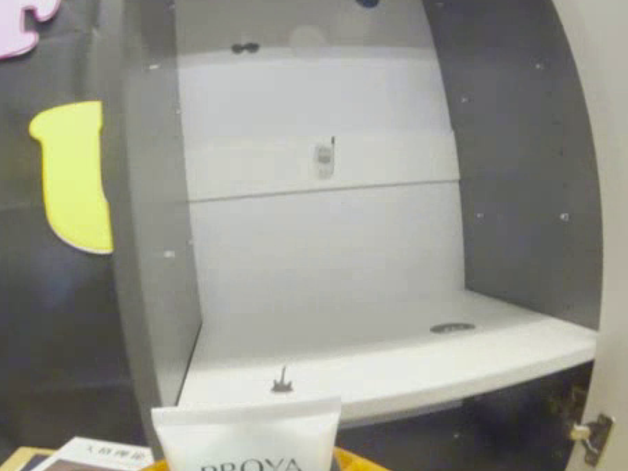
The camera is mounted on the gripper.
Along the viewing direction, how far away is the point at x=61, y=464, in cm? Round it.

47cm

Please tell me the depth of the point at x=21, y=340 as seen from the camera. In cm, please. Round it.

64cm

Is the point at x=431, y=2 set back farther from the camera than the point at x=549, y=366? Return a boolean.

True

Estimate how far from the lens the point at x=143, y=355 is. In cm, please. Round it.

22cm

